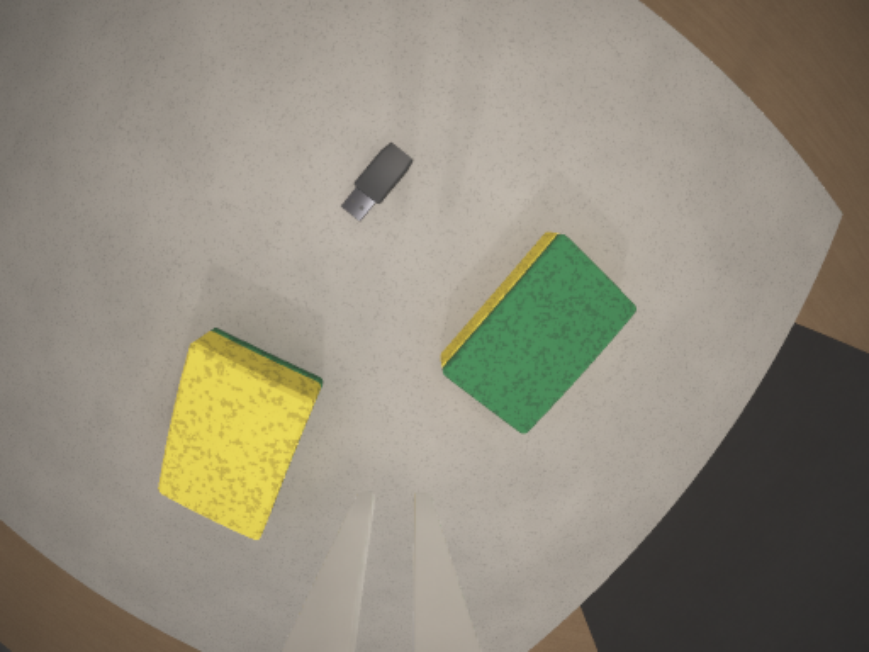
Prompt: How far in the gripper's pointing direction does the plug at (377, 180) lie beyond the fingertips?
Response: About 7.2cm.

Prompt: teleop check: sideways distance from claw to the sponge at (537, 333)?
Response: Just about 6.4cm to the right.

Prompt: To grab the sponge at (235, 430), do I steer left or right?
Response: Looks like left.

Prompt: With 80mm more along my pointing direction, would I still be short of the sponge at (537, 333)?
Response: no

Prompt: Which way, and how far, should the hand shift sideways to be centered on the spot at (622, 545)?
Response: My estimate is 15.3cm to the right.

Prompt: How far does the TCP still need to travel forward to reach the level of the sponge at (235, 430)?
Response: 5.0cm ahead.

